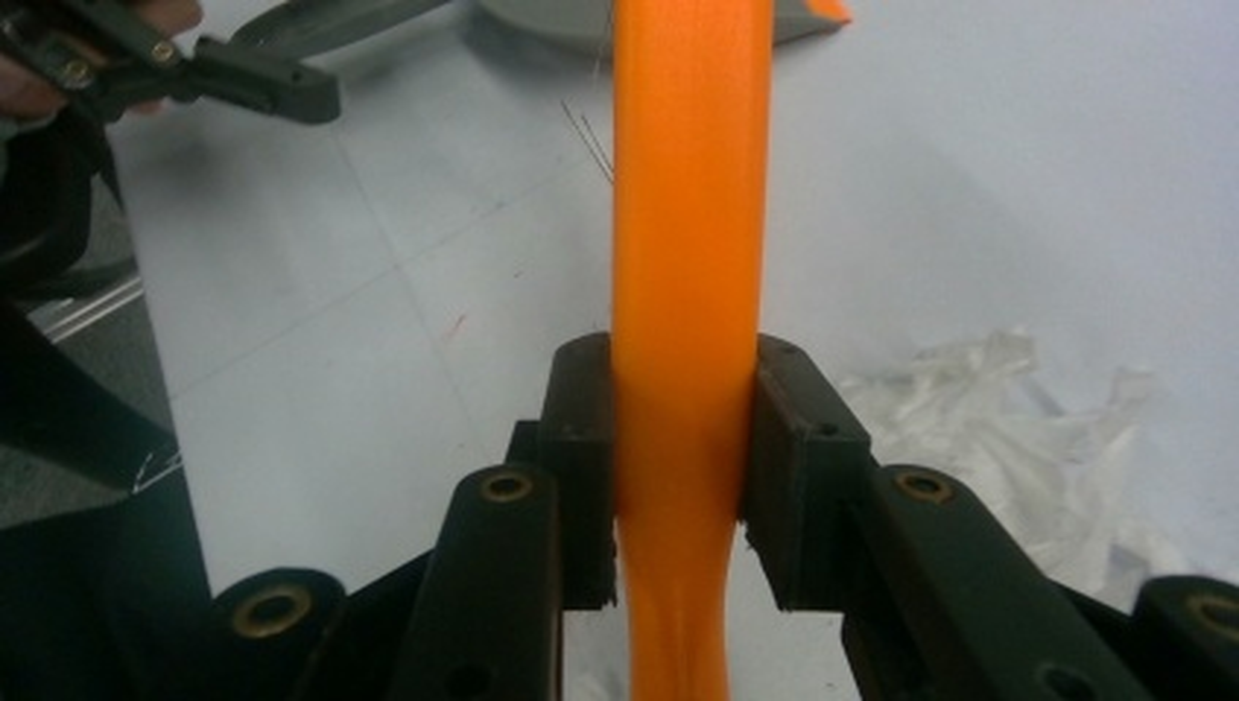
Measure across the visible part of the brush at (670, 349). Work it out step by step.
Physical size ≈ 2.0 cm
Opposite edges: (612, 349), (755, 350)
Apparent size = sqrt((755 - 612)^2 + (350 - 349)^2) = 143 px
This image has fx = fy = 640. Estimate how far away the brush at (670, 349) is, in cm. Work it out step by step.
Depth = focal length * physical size / apparent size = 640 * 2.0 / 143 = 9.0 cm
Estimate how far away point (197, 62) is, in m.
0.227
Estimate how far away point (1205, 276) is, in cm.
20.1
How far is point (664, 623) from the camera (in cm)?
9.6
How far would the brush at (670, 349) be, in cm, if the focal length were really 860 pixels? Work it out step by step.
Depth = focal length * physical size / apparent size = 860 * 2.0 / 143 = 12.0 cm
